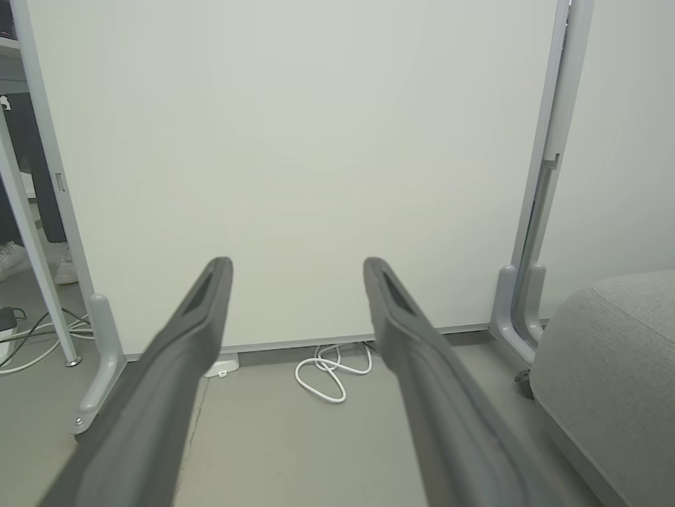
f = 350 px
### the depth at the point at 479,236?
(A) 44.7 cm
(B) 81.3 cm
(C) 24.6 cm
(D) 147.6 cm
(B) 81.3 cm

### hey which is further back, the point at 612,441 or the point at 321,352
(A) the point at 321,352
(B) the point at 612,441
(A) the point at 321,352

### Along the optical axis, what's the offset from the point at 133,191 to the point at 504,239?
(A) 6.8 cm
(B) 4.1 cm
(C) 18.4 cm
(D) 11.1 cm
(C) 18.4 cm

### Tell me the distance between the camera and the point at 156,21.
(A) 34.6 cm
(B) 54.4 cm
(B) 54.4 cm

